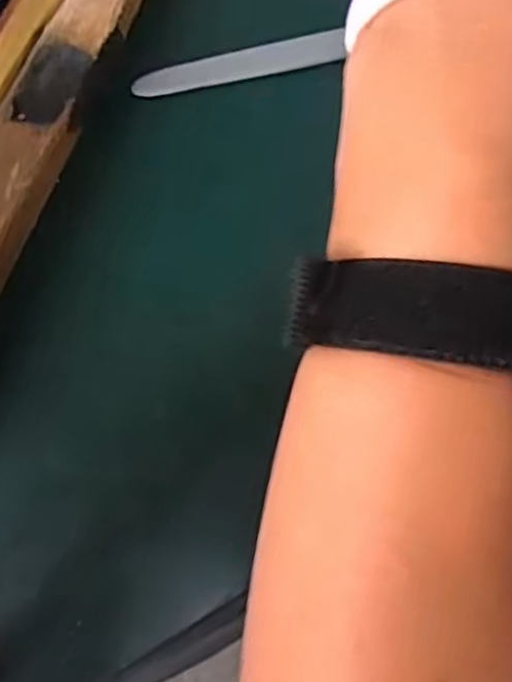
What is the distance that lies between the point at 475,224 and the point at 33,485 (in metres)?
0.181

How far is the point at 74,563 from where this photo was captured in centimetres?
25.1

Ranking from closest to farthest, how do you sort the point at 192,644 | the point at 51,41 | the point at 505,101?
the point at 505,101, the point at 192,644, the point at 51,41

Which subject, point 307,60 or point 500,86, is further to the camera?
point 307,60

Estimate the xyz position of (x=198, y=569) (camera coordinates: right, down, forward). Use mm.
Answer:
(-18, 75, 246)

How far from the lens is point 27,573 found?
25.1 cm

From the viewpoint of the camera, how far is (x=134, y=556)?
0.250 m

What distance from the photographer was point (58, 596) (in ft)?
0.812

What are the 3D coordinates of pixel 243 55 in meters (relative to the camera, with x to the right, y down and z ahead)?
(-0.005, -0.123, 0.306)

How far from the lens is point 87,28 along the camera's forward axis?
0.974 feet

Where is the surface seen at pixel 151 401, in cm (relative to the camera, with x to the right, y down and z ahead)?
(-3.7, 2.1, 26.5)

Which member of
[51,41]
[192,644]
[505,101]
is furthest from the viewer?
[51,41]

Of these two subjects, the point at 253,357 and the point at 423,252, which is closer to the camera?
the point at 423,252

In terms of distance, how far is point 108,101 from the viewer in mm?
316

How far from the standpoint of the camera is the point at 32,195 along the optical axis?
0.916 ft

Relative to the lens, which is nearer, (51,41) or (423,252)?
(423,252)

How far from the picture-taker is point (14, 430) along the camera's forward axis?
0.265 meters

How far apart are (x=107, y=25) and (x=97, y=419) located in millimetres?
162

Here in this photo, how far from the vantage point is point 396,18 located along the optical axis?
0.541ft

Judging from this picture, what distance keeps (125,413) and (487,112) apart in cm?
16.7

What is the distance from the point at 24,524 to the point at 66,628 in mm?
37

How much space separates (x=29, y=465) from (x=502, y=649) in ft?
0.559
